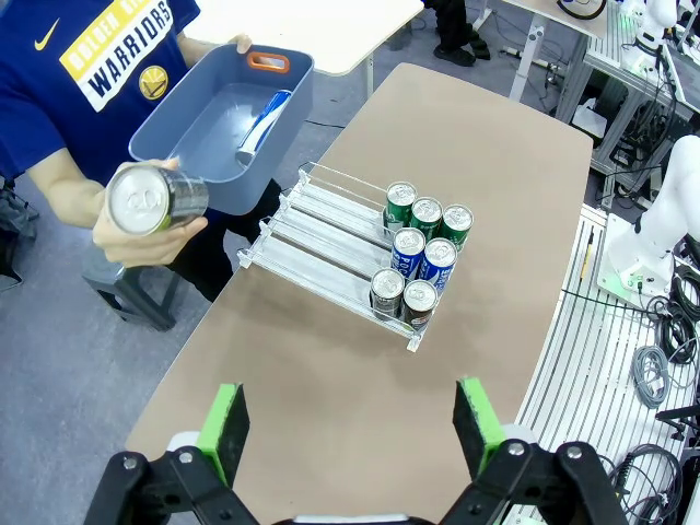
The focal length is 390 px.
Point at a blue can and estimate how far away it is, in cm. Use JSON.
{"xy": [439, 261], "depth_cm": 59.6}
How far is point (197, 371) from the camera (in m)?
0.673
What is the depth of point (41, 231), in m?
1.892
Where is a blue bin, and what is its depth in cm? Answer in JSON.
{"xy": [200, 123], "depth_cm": 61.3}
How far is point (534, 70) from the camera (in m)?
2.366
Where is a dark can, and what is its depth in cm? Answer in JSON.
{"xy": [419, 294], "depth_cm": 59.2}
